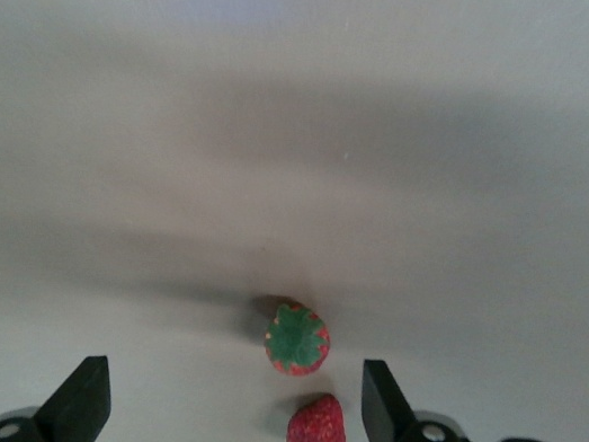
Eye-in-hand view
I need to point straight at the small red strawberry @ (317, 433). How much left/right, how much up/down? (in centimetres) A rough figure will do. Digits only. Positive means left and up. Answer: (-4, -7)
How far must you still advance to be level with the small red strawberry @ (317, 433)? (in centimetres) A rough figure will do. Digits only. Answer: 6
